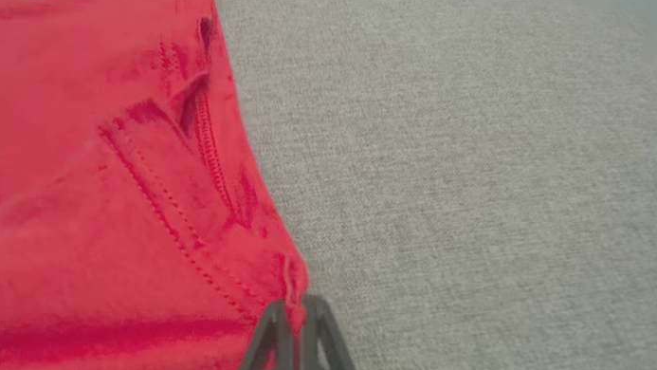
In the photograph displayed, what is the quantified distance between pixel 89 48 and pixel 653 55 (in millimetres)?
249

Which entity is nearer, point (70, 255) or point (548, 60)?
point (70, 255)

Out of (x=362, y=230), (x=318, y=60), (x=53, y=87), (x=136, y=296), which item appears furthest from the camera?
(x=318, y=60)

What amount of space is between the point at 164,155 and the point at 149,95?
4.0 centimetres

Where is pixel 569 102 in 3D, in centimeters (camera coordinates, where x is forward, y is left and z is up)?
(19.6, -9.2, 3.1)

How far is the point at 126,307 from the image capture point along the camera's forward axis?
0.322ft

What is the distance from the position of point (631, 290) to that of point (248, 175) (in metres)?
0.112

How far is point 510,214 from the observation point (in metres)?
0.148

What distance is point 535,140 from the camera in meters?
0.175

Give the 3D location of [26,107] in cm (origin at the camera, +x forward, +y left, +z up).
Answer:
(15.4, 10.1, 2.6)

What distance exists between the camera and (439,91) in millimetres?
193

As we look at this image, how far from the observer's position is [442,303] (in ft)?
0.403

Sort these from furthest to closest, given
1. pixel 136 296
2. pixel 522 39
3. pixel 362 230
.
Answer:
pixel 522 39, pixel 362 230, pixel 136 296

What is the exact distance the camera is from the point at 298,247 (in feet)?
0.430

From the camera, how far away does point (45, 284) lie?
98 millimetres

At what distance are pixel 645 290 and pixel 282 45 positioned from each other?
160 mm

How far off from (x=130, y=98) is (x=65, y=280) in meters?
0.078

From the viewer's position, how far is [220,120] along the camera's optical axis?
0.157 m

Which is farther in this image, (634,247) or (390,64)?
(390,64)

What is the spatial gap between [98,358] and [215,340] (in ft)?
0.085

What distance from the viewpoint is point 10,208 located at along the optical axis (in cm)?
11.2

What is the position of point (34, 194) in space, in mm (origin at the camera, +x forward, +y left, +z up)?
(115, 76, -2)

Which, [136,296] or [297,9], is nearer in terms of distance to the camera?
[136,296]
